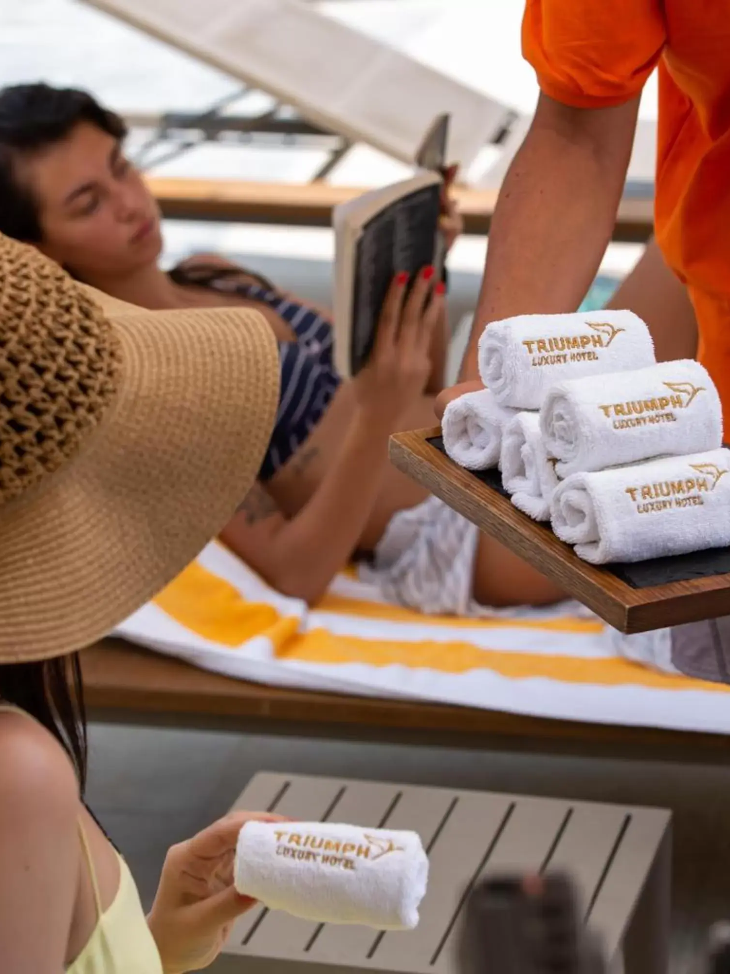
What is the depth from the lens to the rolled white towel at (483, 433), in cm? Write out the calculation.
Edges: (480, 389), (480, 470)
Physical size across the line of sight ≈ 7.3 cm
Size in pixels = 470 − 389 = 81 px
Focal length ≈ 1820 px
Distance = focal length × physical size ÷ size in pixels = 1820 × 7.3 ÷ 81 = 164.0 cm
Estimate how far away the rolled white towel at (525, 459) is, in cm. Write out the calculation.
Edges: (514, 415), (545, 521)
Physical size across the line of sight ≈ 9.5 cm
Size in pixels = √((545 − 514)² + (521 − 415)²) = 110 px
Distance = focal length × physical size ÷ size in pixels = 1820 × 9.5 ÷ 110 = 157.2 cm
